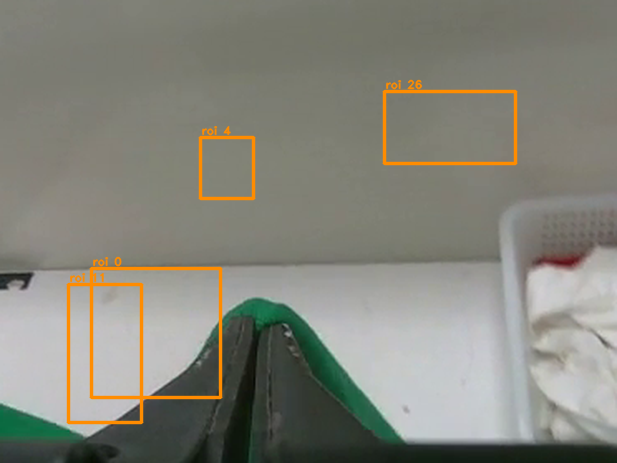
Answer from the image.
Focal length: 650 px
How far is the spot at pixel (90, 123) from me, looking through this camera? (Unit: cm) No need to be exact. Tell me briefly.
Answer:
Estimated at 76 centimetres.
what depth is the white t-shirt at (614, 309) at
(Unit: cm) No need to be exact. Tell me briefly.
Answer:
68 centimetres or so.
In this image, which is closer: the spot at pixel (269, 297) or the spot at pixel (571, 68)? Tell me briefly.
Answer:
The closer one is the spot at pixel (571, 68).
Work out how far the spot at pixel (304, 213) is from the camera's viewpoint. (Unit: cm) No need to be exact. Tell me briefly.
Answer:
Close to 84 centimetres.
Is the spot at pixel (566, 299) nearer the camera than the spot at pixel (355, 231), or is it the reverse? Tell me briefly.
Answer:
That's the spot at pixel (566, 299).
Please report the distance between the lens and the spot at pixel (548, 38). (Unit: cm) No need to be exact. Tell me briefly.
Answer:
The spot at pixel (548, 38) sits about 63 centimetres away.
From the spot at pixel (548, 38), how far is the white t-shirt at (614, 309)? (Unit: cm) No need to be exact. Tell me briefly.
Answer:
Looks like 28 centimetres.
